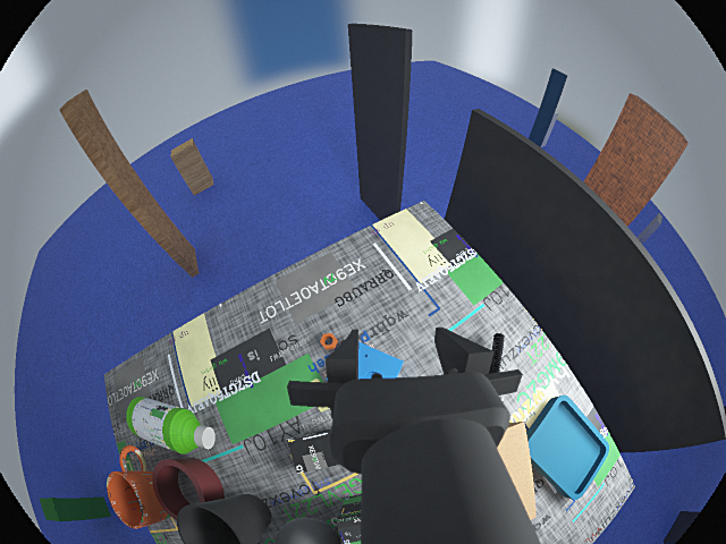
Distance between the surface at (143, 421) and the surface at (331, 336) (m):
0.293
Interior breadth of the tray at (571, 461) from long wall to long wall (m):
0.084
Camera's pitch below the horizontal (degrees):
59
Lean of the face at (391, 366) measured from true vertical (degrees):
90
